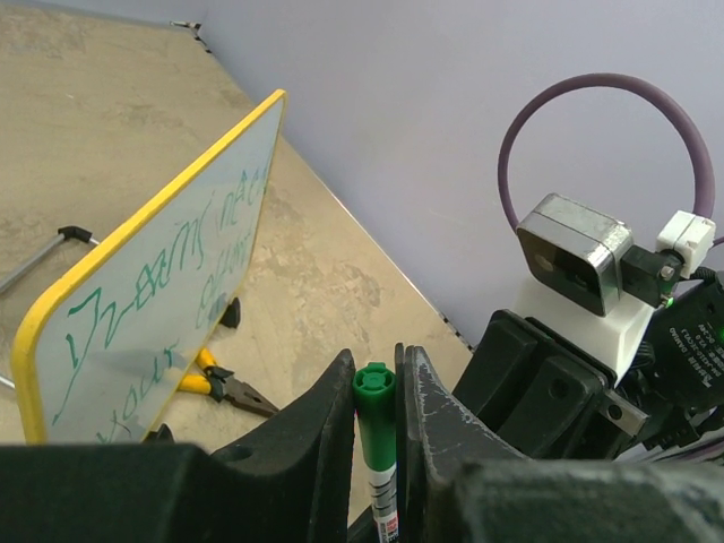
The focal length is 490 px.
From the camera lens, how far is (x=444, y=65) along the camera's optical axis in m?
0.69

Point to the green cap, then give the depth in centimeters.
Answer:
[375,390], 13.1 centimeters

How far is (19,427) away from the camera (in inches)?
13.70

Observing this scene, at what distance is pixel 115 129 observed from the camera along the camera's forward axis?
0.58m

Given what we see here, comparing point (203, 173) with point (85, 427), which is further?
point (203, 173)

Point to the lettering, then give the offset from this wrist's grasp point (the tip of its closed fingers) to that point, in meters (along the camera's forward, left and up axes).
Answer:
(190, 243), offset (0.162, 0.112, 0.043)

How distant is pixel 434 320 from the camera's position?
74.1 centimetres

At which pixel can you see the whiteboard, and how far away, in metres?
[167,322], 0.326 metres

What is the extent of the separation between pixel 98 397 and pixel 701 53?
68.4 cm

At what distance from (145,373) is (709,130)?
65.2cm

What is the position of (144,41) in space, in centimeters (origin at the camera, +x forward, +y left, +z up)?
(72.7, 30.9, 32.9)

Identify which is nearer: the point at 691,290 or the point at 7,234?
the point at 691,290

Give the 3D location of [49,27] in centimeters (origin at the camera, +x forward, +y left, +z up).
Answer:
(62.1, 37.2, 29.2)

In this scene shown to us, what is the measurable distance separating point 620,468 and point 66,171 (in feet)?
1.88

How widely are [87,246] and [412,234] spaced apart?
1.549 ft

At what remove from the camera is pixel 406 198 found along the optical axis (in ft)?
2.58

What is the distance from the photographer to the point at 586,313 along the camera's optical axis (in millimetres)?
202

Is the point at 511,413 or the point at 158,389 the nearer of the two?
the point at 511,413

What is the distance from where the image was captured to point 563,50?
61.0 centimetres

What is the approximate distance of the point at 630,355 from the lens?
0.19 meters
